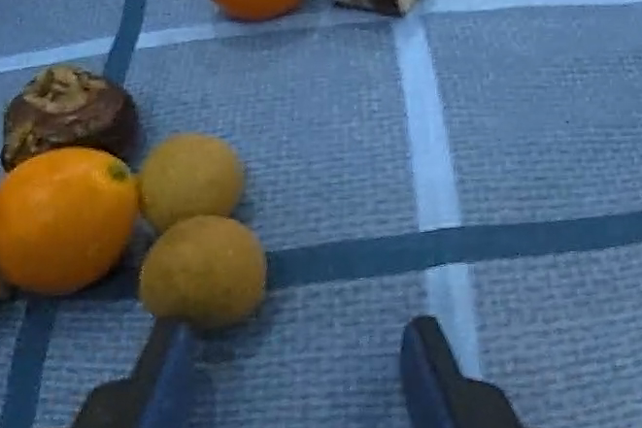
Give your best guess for how wide the small yellow-green fruit at x=206, y=272 is. [mm]
28 millimeters

